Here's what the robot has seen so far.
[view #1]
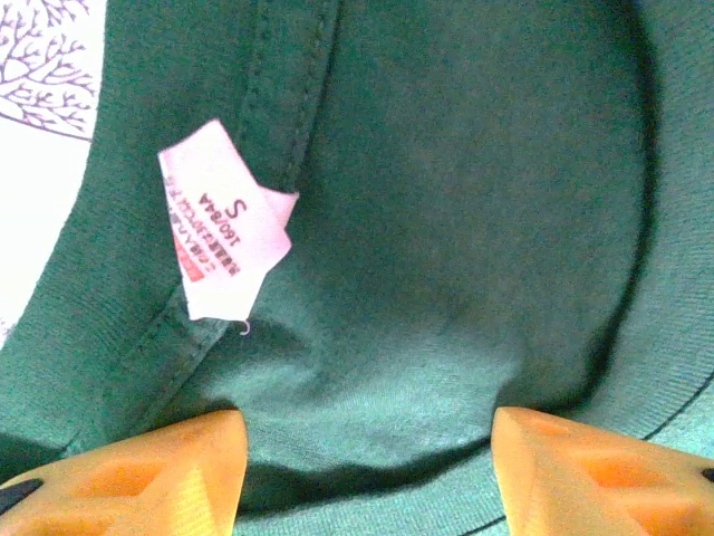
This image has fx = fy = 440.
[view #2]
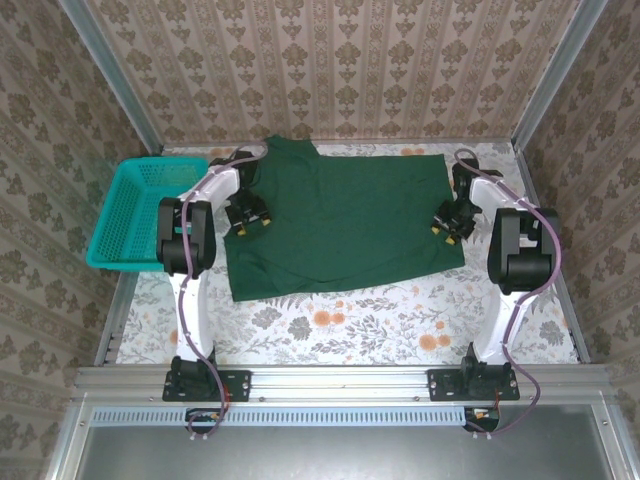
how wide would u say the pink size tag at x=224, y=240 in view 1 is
1.9 cm.

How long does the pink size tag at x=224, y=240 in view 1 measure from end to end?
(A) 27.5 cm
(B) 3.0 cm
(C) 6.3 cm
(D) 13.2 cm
B

